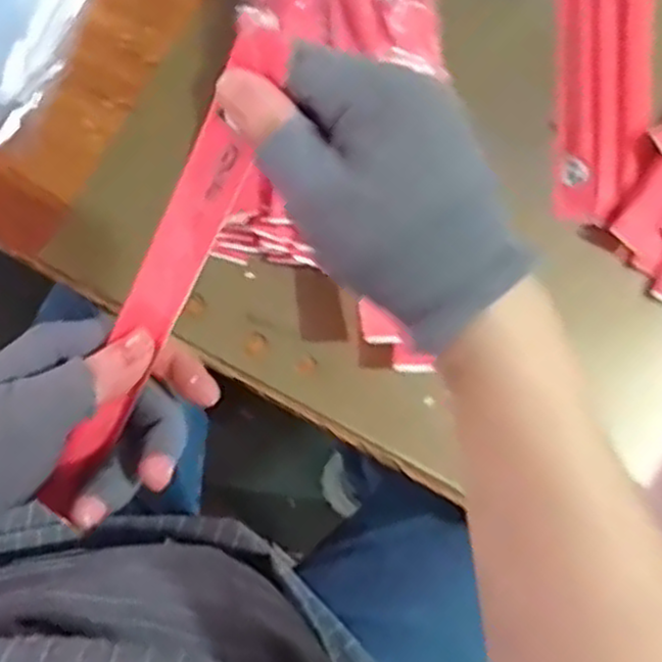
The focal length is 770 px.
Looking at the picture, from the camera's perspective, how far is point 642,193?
0.521m

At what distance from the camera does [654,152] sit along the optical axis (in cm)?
52.7

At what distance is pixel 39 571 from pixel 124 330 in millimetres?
192

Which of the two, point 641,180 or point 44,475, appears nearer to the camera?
point 44,475

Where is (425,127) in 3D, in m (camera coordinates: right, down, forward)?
(0.030, -0.065, 0.243)

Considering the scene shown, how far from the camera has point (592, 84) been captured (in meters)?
0.536

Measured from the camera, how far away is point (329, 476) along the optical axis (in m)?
0.977

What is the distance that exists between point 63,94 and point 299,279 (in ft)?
0.682

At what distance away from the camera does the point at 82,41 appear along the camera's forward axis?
0.498 meters

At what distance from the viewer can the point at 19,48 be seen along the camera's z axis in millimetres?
466

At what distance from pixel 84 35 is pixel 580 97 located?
34.8cm

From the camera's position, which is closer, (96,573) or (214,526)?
(96,573)

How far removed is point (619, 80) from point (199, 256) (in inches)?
14.70

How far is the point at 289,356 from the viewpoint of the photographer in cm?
50.3

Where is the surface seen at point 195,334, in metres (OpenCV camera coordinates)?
(-0.088, 0.001, 0.490)

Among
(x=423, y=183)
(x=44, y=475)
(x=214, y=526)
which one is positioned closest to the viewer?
(x=423, y=183)

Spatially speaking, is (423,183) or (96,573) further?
(96,573)

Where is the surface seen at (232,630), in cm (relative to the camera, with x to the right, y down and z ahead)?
(-5.1, 14.8, 40.7)

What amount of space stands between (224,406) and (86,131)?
55.0cm

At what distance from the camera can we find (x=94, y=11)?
50.3 centimetres

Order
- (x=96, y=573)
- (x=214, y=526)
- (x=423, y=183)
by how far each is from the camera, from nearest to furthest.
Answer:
(x=423, y=183) < (x=96, y=573) < (x=214, y=526)

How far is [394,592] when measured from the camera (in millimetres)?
522

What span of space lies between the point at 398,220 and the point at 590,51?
365 millimetres
